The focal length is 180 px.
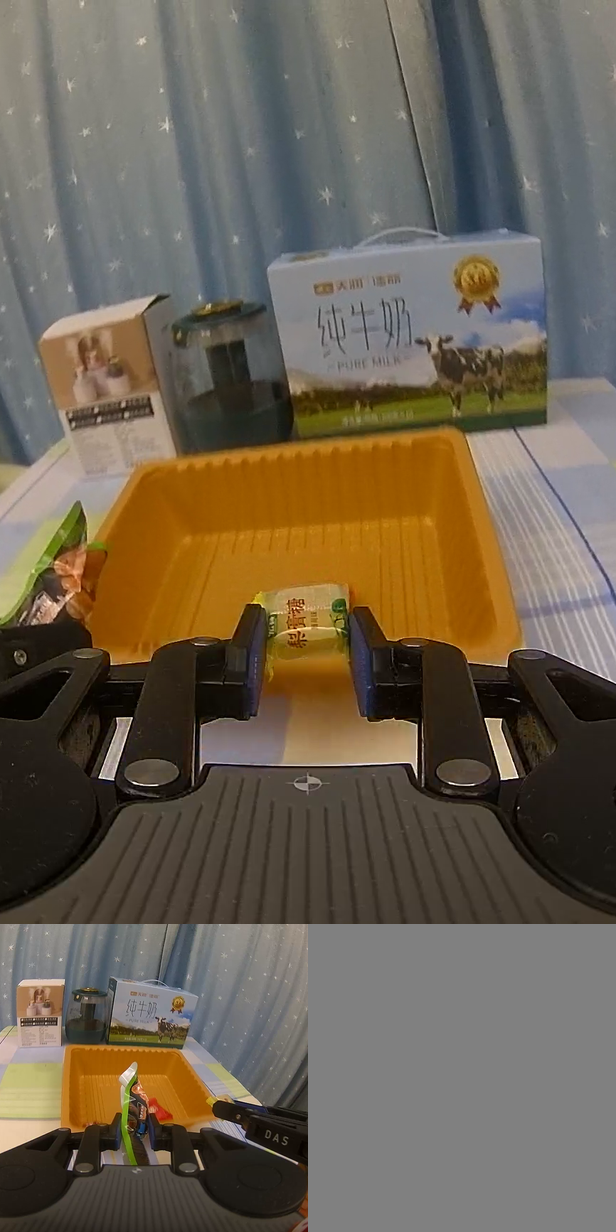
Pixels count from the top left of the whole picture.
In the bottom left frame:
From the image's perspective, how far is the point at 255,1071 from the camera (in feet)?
3.478

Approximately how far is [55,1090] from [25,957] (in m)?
0.731

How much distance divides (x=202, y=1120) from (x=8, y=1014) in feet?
3.291

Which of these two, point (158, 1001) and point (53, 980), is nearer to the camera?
point (53, 980)

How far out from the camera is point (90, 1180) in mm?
51

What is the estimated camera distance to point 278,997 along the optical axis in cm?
74.7

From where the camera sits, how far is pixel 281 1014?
0.801 meters

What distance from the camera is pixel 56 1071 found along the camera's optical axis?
0.370 meters

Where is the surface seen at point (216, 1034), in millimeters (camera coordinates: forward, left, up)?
(838, -319, 218)

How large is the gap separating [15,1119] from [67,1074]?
0.133 meters

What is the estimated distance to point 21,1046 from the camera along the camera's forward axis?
399mm

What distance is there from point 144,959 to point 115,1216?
69.9 cm

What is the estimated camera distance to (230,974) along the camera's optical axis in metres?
0.659

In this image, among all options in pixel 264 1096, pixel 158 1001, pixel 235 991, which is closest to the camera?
pixel 158 1001

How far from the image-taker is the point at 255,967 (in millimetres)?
625

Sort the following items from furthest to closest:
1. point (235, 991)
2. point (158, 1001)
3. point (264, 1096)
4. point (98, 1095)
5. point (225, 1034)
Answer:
1. point (264, 1096)
2. point (225, 1034)
3. point (235, 991)
4. point (158, 1001)
5. point (98, 1095)

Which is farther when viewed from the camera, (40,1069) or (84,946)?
(84,946)

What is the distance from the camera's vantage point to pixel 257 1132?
11.4 centimetres

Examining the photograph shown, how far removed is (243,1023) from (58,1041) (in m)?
0.833

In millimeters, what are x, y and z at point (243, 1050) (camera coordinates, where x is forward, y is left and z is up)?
(911, -514, 152)

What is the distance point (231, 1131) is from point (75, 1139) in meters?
0.367

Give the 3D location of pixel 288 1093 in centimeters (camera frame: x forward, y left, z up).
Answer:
(104.3, -101.2, -11.9)
